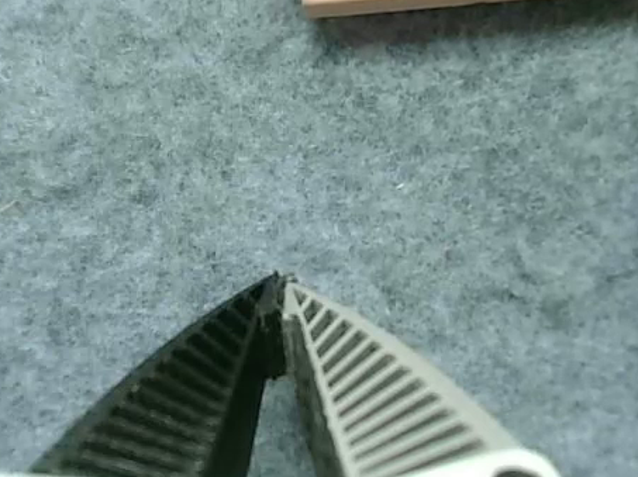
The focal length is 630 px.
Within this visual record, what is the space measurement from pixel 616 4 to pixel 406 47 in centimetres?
4.3

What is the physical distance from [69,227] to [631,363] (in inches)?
4.61

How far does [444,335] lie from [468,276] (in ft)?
0.04

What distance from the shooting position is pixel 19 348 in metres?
0.14

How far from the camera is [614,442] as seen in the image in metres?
0.13

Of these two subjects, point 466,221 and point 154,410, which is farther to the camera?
point 466,221

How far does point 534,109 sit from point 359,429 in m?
0.08

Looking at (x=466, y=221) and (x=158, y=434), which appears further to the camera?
(x=466, y=221)

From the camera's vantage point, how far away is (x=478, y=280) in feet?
0.42

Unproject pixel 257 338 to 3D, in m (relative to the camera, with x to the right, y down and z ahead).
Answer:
(-0.011, 0.018, 0.114)

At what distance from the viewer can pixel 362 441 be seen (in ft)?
0.28

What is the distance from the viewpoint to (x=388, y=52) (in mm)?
131

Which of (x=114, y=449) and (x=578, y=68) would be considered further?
(x=578, y=68)

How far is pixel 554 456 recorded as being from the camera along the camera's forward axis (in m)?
0.13

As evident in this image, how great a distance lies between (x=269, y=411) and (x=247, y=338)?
0.085ft

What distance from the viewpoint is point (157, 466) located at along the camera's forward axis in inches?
3.28

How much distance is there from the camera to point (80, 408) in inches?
5.33

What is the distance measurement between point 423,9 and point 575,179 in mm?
47

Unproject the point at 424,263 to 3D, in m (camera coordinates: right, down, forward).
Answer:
(0.021, 0.005, 0.129)

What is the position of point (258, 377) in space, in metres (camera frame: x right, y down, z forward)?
(-0.011, 0.025, 0.114)

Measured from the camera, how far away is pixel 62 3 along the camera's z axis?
0.444ft
